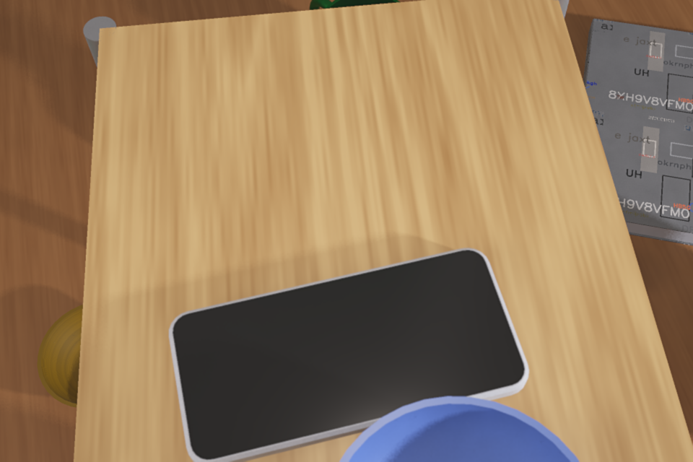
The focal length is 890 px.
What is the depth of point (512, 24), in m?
0.494
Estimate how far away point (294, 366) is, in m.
0.384
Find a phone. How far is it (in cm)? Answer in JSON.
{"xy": [341, 355], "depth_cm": 38.6}
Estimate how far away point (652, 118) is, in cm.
81.8
